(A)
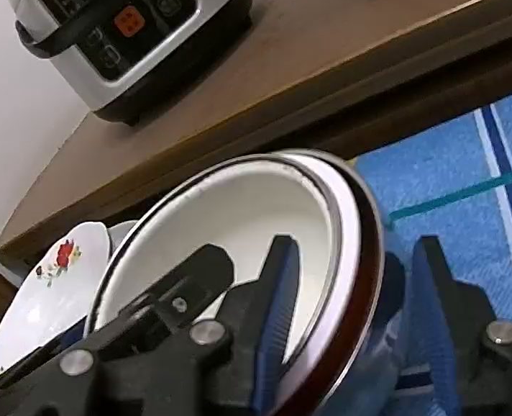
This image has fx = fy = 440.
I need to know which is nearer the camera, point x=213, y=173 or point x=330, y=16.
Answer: point x=213, y=173
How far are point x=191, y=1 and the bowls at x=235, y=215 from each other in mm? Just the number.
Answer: 237
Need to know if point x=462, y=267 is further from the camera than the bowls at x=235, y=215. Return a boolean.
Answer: false
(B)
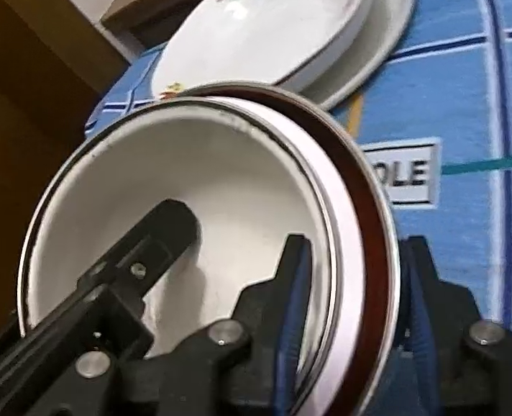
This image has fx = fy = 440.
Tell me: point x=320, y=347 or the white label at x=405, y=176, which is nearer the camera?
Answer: point x=320, y=347
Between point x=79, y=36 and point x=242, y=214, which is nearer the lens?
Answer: point x=242, y=214
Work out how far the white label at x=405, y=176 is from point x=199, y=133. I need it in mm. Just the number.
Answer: 104
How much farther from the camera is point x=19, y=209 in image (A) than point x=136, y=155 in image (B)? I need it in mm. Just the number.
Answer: 415
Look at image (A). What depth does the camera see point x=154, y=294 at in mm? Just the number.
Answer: 145
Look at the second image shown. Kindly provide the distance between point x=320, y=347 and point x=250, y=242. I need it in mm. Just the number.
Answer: 60
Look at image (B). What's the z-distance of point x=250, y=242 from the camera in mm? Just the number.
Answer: 148
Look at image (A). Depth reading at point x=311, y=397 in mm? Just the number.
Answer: 95
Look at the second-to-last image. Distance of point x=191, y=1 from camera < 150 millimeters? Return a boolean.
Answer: false
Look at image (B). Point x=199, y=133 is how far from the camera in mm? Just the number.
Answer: 136
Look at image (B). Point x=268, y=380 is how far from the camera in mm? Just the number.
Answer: 73
